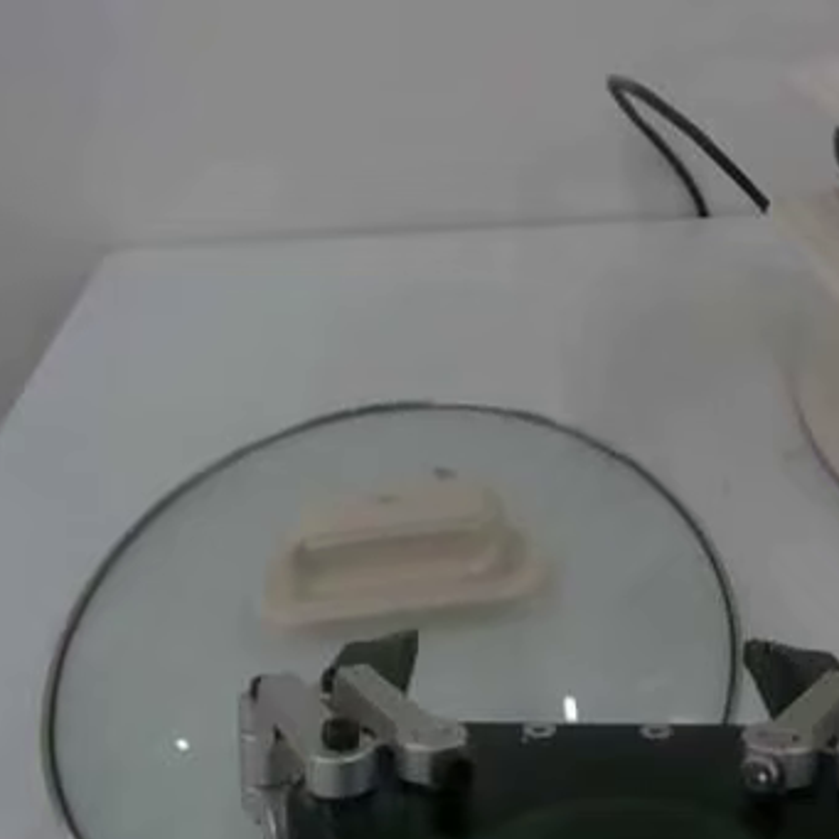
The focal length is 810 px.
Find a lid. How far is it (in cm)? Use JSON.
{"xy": [611, 648], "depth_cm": 34.4}
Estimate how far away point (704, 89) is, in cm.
58.7
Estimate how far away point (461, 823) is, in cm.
13.9
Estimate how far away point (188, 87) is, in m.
0.537
